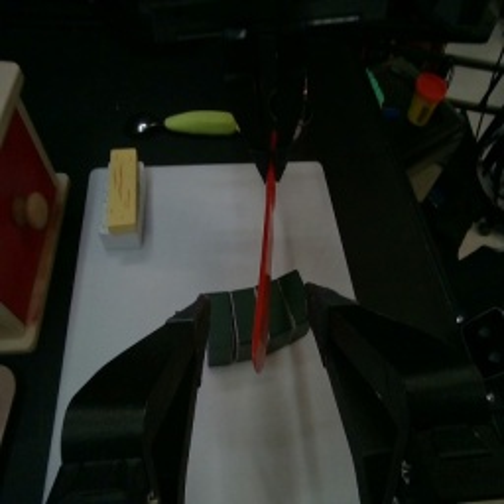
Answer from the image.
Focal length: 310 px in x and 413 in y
Set the gripper width for the yellow block at (123, 172): how wide is it? Reply in plain English.
Answer:
From the image, the width of the yellow block at (123, 172) is estimated at 0.032 m.
Next: overall length of the yellow block at (123, 172). Reply in plain English.
Answer:
A ruler laid along the yellow block at (123, 172) would read about 0.082 m.
Tell me the distance between the camera and the yellow block at (123, 172). Reply in plain English.
Answer:
The camera is separated from the yellow block at (123, 172) by 0.332 m.
